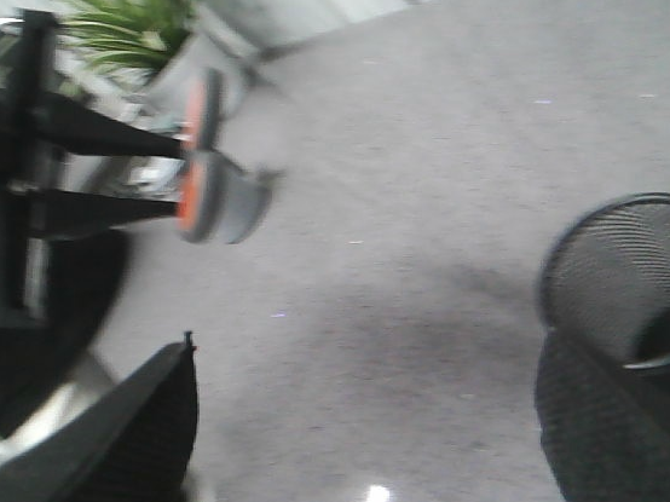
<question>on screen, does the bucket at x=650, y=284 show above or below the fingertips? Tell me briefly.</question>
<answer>In the picture, the bucket at x=650, y=284 is above the fingertips.</answer>
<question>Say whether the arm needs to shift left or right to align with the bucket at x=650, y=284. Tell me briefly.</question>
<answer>For the bucket at x=650, y=284, it's right.</answer>
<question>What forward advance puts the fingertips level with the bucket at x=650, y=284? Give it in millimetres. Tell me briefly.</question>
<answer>Something like 193 mm.</answer>
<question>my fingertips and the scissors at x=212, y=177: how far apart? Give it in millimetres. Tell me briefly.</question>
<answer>About 205 mm straight-line.</answer>
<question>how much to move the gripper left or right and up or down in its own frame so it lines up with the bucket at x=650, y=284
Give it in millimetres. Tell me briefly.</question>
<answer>Move the gripper 157 mm right and 79 mm down.</answer>
